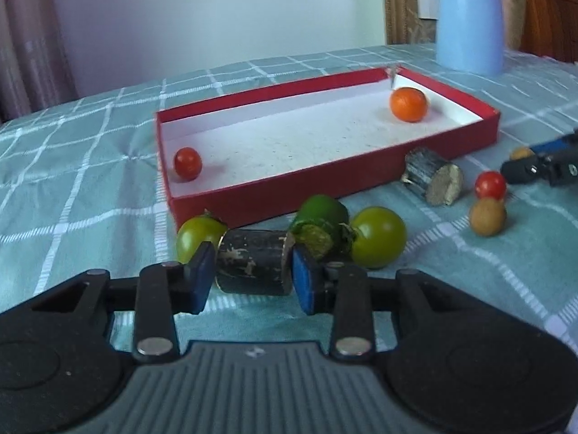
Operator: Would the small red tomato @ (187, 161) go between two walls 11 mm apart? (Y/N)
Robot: N.
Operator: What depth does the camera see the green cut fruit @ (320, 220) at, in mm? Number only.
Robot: 175
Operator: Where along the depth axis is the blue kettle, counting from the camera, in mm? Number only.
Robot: 494
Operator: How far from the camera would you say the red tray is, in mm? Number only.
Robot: 319
